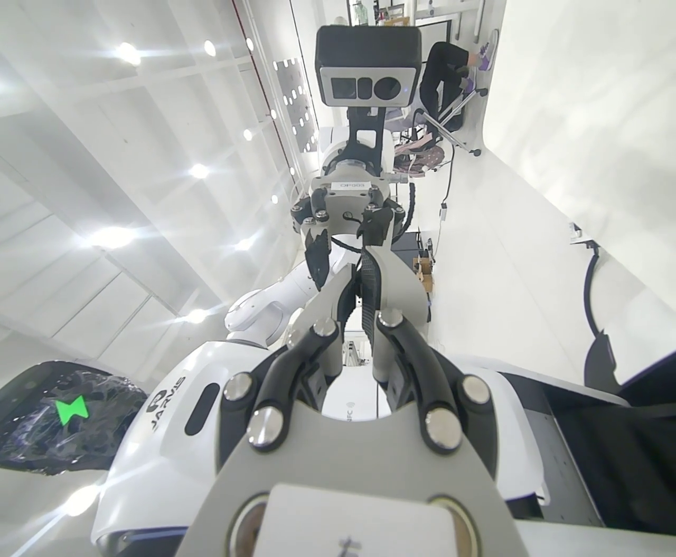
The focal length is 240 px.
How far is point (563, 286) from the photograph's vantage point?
124.6cm

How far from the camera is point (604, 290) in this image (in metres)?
0.998

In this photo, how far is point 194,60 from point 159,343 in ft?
16.094

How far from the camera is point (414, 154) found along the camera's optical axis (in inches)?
106.21

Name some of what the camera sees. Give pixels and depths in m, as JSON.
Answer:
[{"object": "curved black strip", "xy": [588, 289], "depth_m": 1.080}]

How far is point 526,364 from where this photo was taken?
160.7 centimetres

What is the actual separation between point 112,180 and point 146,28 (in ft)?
7.907

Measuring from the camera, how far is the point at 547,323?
1384mm

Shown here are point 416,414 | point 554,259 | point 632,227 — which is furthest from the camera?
point 554,259

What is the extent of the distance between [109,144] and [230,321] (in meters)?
4.239

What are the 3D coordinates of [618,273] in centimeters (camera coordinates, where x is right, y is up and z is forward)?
(102.8, -5.2, 93.2)

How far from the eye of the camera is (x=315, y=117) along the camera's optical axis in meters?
6.409

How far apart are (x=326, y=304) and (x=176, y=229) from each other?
4815mm

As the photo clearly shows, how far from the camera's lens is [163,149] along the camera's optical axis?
3700 mm

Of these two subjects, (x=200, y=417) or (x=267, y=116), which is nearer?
(x=200, y=417)

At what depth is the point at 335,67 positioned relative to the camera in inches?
6.44

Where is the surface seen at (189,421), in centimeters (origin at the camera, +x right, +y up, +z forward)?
(-24.3, -23.3, 34.0)

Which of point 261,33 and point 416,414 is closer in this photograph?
point 416,414
